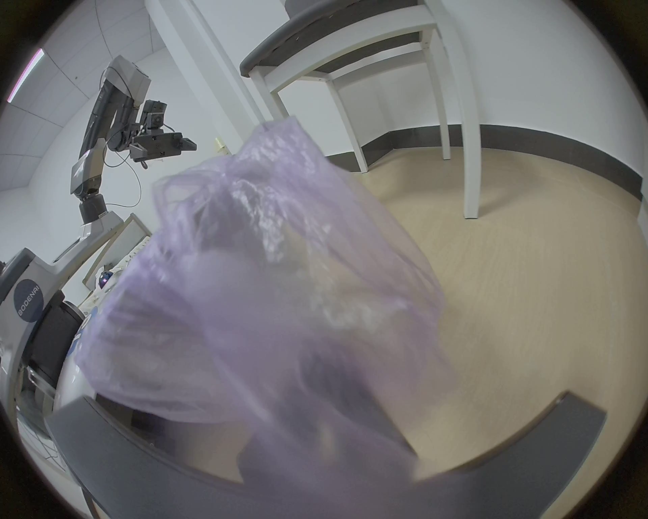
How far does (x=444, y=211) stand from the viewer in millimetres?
336

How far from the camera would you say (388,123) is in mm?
684

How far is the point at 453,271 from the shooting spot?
9.40 inches

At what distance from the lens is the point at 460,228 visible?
285 mm

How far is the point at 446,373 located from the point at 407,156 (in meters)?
0.768

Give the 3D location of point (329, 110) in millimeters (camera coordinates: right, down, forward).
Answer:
(24, -599, 570)

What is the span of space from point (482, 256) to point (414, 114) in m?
0.724

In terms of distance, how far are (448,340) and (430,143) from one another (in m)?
0.822

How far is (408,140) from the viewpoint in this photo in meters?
0.677

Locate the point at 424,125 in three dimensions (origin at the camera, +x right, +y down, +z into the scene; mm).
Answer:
(440, -583, 574)

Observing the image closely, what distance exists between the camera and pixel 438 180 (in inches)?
16.57

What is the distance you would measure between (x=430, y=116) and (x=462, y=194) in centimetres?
48.8

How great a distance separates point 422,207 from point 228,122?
4.537ft

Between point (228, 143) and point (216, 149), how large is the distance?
45.72 inches

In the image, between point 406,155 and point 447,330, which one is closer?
point 447,330

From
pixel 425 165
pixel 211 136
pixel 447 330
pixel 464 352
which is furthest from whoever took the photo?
pixel 211 136

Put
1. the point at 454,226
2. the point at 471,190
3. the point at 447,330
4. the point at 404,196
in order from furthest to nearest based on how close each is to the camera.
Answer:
the point at 404,196
the point at 454,226
the point at 471,190
the point at 447,330

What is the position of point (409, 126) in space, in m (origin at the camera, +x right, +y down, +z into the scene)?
(0.394, -0.608, 0.626)

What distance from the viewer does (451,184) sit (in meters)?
0.387

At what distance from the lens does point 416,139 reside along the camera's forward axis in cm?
64.8

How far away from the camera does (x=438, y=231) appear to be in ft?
1.005

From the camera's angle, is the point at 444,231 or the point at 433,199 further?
the point at 433,199

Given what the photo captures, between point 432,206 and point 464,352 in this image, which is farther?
point 432,206
